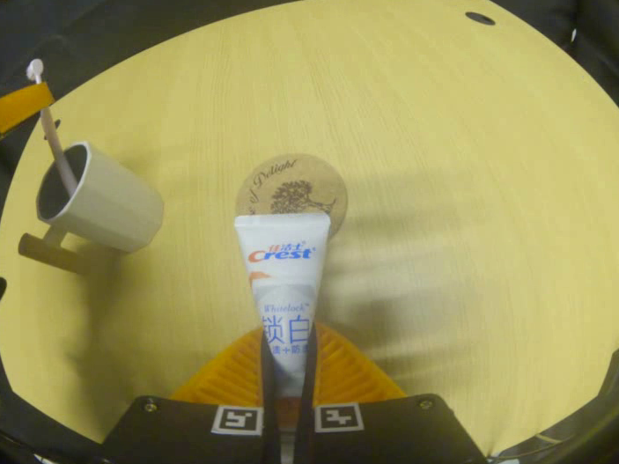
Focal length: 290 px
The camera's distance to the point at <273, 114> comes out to 25.4 cm.
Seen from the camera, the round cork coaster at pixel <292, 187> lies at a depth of 22.0 cm.
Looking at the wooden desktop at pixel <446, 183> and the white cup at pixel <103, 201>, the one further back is the wooden desktop.
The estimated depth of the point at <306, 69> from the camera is 27.6 cm.
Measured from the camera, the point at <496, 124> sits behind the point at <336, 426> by 15.8 cm.
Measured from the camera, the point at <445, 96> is 24.5 cm away.
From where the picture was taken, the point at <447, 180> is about 21.0 cm away.
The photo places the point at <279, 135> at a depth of 24.4 cm.
